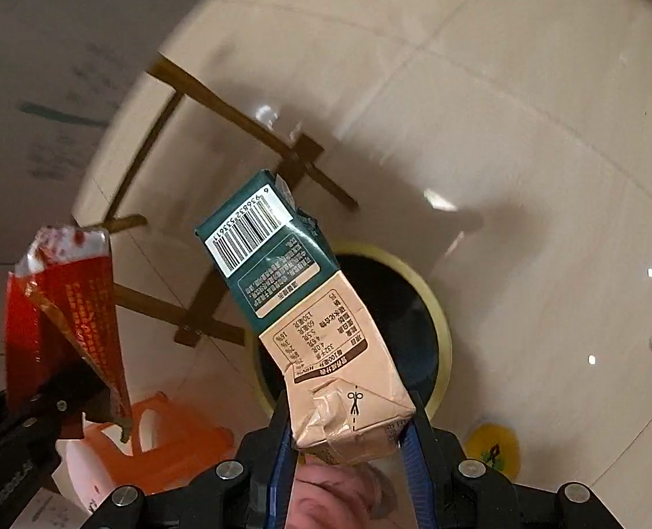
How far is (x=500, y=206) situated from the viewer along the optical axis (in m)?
0.548

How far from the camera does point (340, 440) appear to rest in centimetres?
9.1

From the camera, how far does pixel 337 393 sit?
9.7 cm

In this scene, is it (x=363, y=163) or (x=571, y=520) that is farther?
(x=363, y=163)

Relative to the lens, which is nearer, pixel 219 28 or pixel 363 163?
pixel 363 163

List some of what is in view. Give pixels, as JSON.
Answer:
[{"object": "round yellow-rimmed trash bin", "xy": [428, 318]}]

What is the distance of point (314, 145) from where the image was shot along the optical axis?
56.4 cm

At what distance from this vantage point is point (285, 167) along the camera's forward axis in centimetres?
56.2

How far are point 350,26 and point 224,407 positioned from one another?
0.951 metres

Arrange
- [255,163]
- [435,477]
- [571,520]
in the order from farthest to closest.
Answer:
[255,163] > [435,477] > [571,520]

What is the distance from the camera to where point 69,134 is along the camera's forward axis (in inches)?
6.39

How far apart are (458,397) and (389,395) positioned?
0.532 m

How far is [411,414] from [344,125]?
67.7cm

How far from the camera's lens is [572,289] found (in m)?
0.485

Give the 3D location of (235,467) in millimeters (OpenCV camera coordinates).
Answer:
(-24, 50, 77)

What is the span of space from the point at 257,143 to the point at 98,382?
0.740 metres

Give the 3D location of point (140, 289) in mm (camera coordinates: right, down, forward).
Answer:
(-534, 57, 929)

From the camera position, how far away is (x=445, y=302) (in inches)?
22.48
